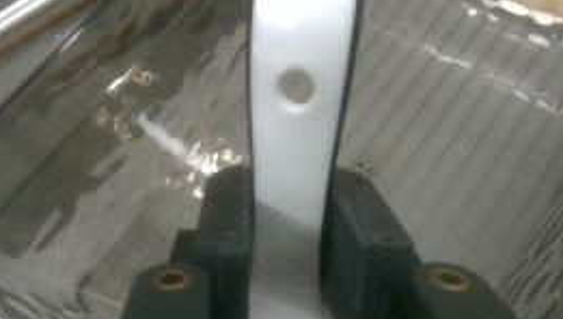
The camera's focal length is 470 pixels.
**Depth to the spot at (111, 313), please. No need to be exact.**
20 centimeters

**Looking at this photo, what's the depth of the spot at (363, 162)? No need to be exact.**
22 centimeters

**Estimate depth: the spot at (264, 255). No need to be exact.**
8 centimeters

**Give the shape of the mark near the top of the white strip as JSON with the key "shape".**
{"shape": "round"}

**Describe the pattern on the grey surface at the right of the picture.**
It has parallel diagonal lines running across it.

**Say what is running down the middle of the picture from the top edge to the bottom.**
It is a smooth white strip with dark edges, sitting between the two dark grey parts of the gripper.

